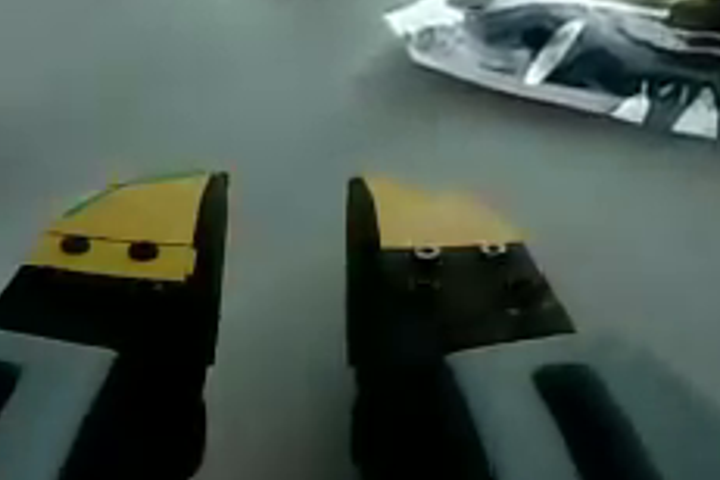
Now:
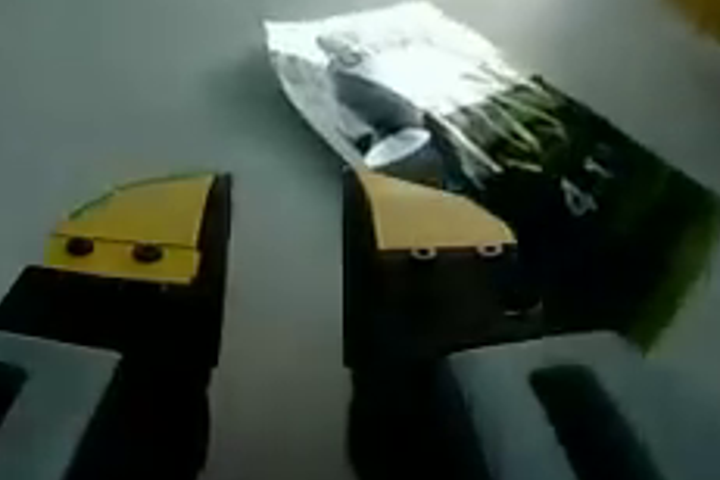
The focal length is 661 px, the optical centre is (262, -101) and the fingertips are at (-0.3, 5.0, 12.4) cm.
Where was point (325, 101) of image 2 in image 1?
[463, 50]
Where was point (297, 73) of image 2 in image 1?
[433, 40]
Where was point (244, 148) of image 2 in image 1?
[413, 125]
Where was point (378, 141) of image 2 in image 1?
[535, 56]
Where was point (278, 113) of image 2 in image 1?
[431, 82]
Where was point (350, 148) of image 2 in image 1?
[502, 76]
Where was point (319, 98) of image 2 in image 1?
[457, 51]
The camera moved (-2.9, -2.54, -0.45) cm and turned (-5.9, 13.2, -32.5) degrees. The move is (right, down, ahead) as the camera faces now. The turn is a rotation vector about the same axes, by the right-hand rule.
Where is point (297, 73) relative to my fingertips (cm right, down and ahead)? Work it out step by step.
In image 1: (433, 40)
Lens distortion: small
With the camera's turn undone = (433, 40) rotated by (5.9, -13.2, 32.5) degrees = (204, -3)
Disparity in x = 204 - 297 = -93 px
Pixels from centre = 204 - 262 = -58 px
Depth = (focal length · move right - pixels from centre · move ahead) / disparity = (661 · (-2.9) - (-58) · (-0.45)) / (-93) = (-1916.9 - 26.1) / (-93) = -1943 / (-93) = 20.9 cm
Right of the camera ≈ 1.1 cm
Down from the camera ≈ 5.7 cm
From the fingertips = (right, down, depth) - fingertips = (1.1, 5.7, 20.9) - (-0.3, 5.0, 12.4) = (1.4, 0.7, 8.5) cm
Between the fingers? no
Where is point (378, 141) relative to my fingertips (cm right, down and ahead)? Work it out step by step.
In image 1: (535, 56)
Lens distortion: significant, but it mostly cancels in the depth
With the camera's turn undone = (535, 56) rotated by (5.9, -13.2, 32.5) degrees = (275, 55)
Disparity in x = 275 - 378 = -103 px
Pixels from centre = 275 - 262 = 13 px
Depth = (focal length · move right - pixels from centre · move ahead) / disparity = (661 · (-2.9) - 13 · (-0.45)) / (-103) = (-1916.9 - (-5.85)) / (-103) = -1911.05 / (-103) = 18.6 cm
Right of the camera ≈ 3.4 cm
Down from the camera ≈ 7.2 cm
From the fingertips = (right, down, depth) - fingertips = (3.4, 7.2, 18.6) - (-0.3, 5.0, 12.4) = (3.7, 2.2, 6.2) cm
Between the fingers? no
